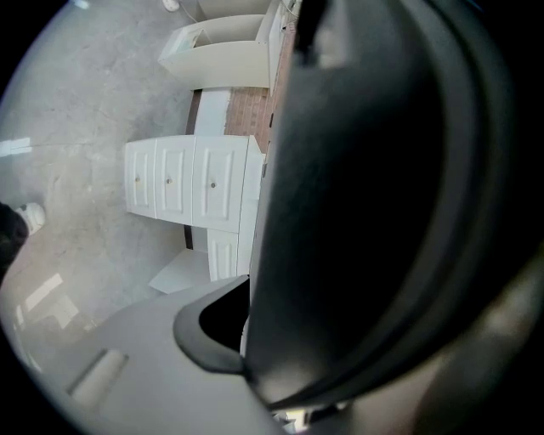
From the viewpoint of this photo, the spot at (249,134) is 100.0cm away.
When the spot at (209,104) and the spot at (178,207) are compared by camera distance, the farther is the spot at (209,104).
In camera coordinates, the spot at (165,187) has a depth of 47.8cm.
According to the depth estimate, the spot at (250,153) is 45.0cm from the camera.
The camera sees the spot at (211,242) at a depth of 54.8cm.
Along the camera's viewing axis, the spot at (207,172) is 46.6cm out.
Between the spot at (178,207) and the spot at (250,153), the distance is 40.1cm.
